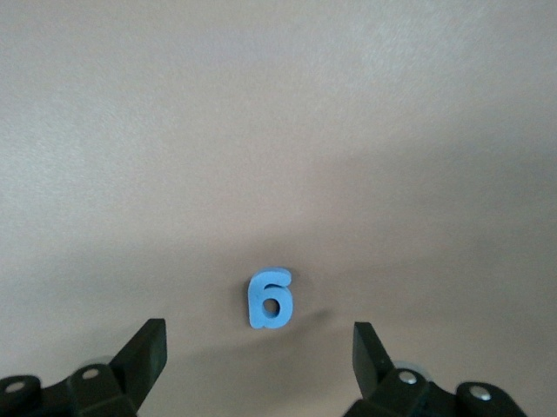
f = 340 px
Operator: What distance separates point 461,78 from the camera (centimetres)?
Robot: about 16.3 centimetres
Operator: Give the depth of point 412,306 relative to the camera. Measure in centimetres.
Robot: about 18.4 centimetres
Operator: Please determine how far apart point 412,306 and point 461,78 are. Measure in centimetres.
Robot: about 12.0 centimetres
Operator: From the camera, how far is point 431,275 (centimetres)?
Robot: about 18.1 centimetres
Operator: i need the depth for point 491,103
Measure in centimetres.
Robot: about 16.5 centimetres
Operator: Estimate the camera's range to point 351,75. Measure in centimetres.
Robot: about 16.4 centimetres
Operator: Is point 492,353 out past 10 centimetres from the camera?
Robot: yes
